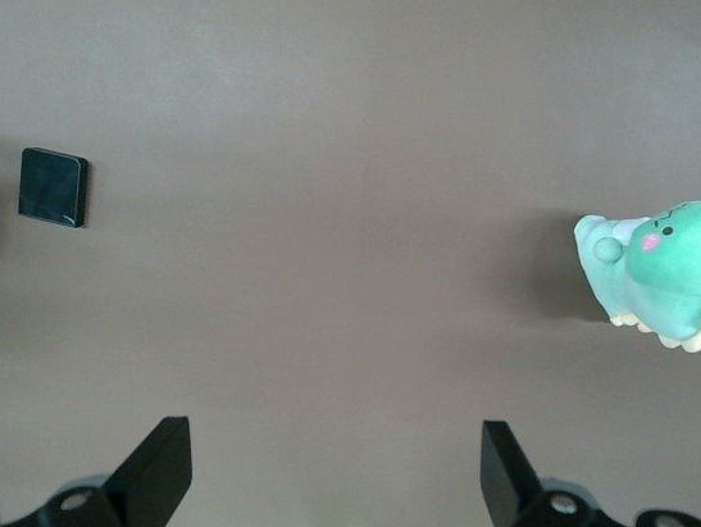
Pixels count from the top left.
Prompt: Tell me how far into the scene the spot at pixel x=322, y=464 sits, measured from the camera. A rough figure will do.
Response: 65 centimetres.

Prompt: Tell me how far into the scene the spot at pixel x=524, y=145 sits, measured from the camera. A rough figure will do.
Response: 55 centimetres.

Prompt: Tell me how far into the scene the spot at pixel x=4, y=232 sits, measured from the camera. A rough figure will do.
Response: 63 centimetres.

